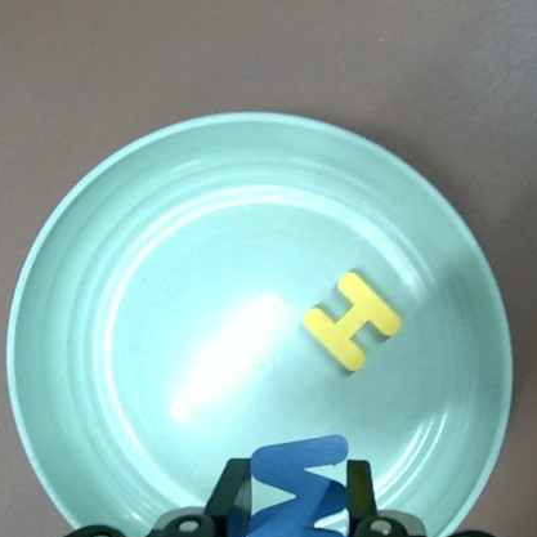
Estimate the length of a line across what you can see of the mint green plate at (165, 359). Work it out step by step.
True span ≈ 19.4 cm
Opposite edges: (9, 325), (506, 327)
Apparent span = √((506 - 9)² + (327 - 325)²) = 497 px
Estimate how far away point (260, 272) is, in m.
0.213
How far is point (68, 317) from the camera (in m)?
0.215
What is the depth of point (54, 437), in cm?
21.2
